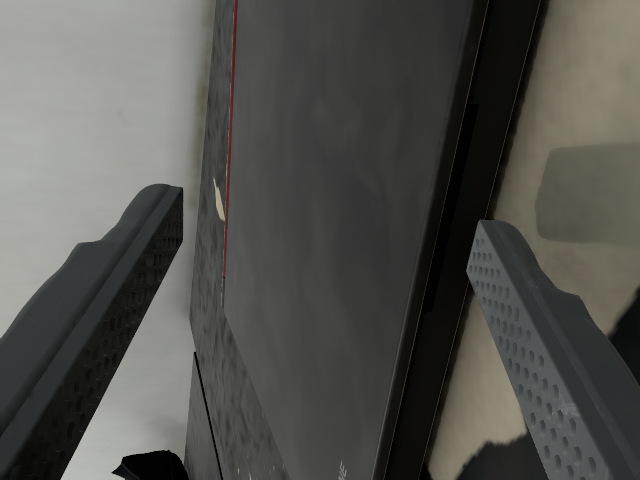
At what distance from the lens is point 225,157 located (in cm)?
54.2

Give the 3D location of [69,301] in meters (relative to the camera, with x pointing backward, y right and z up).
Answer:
(-0.108, -0.045, -0.011)

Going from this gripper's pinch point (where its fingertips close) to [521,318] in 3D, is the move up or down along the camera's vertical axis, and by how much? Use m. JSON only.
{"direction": "down", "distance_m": 0.019}

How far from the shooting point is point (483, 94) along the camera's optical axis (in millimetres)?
168

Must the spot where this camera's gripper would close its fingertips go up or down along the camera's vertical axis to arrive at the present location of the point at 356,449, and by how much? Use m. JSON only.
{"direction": "down", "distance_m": 0.086}

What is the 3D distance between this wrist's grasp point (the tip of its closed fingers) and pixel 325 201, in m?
0.084

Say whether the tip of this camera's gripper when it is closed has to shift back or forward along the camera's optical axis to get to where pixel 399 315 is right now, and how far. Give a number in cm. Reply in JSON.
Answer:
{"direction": "forward", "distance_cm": 2.9}

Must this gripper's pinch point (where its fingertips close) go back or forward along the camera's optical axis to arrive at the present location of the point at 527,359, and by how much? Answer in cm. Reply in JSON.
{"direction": "back", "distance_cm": 4.9}

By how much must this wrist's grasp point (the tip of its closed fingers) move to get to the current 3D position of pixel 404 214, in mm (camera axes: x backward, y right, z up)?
(-21, 24, 5)

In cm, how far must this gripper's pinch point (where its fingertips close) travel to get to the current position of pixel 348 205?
6.3

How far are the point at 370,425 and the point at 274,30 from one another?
194 mm

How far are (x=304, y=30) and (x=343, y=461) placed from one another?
0.185 m

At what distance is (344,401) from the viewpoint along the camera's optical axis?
0.807 feet

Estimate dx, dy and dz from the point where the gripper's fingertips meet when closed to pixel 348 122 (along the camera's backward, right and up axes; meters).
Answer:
(-0.056, 0.008, 0.041)

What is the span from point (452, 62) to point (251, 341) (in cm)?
26.4

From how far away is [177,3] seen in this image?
0.532 meters

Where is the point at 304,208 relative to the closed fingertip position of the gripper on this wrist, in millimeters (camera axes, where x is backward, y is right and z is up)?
(-107, -10, 12)

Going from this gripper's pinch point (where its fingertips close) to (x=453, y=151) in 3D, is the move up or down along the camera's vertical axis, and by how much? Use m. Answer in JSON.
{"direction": "up", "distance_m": 0.022}

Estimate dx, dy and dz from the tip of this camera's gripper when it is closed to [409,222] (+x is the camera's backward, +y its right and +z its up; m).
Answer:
(-0.019, 0.025, 0.003)

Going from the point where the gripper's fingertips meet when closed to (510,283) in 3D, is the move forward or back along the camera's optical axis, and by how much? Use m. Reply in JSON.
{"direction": "back", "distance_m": 0.033}
